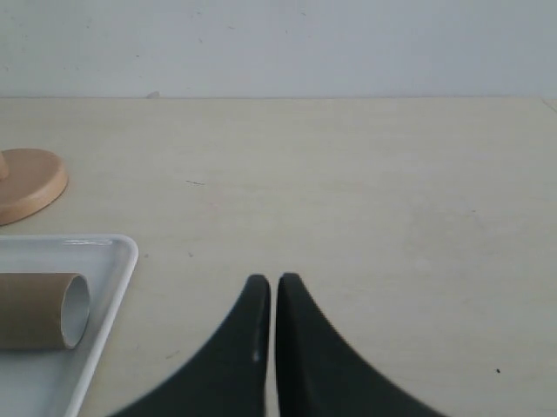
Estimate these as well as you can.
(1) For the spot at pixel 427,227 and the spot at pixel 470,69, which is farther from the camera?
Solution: Out of the spot at pixel 427,227 and the spot at pixel 470,69, the one further from the camera is the spot at pixel 470,69.
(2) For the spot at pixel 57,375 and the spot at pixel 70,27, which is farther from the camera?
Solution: Out of the spot at pixel 57,375 and the spot at pixel 70,27, the one further from the camera is the spot at pixel 70,27.
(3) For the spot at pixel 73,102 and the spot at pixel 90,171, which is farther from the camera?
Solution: Out of the spot at pixel 73,102 and the spot at pixel 90,171, the one further from the camera is the spot at pixel 73,102.
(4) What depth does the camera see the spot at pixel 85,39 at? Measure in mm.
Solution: From where the picture was taken, the spot at pixel 85,39 is about 633 mm away.
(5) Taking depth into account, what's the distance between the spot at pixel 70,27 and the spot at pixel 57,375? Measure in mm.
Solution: The spot at pixel 70,27 and the spot at pixel 57,375 sit about 512 mm from each other.
